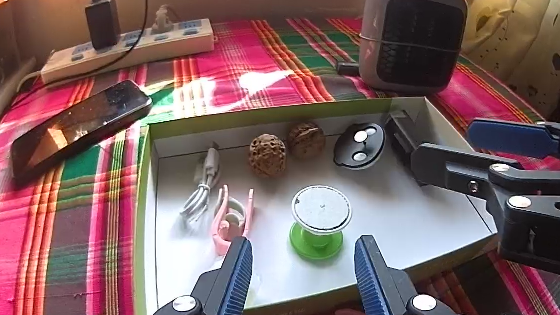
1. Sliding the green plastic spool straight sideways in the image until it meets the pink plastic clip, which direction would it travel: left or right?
left
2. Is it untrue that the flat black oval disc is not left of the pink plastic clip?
no
